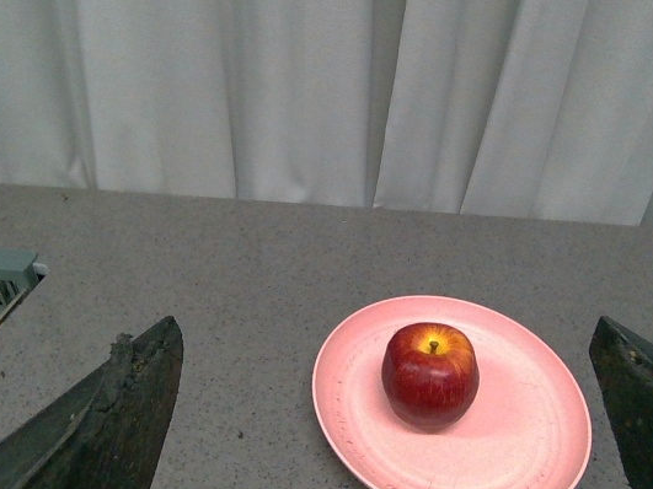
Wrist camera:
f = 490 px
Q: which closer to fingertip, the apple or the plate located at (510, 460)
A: apple
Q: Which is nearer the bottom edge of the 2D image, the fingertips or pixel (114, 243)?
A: the fingertips
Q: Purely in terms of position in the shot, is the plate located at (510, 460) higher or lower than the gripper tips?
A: lower
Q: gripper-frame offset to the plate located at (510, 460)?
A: 0.125 m to the right, 0.267 m down, 0.164 m forward
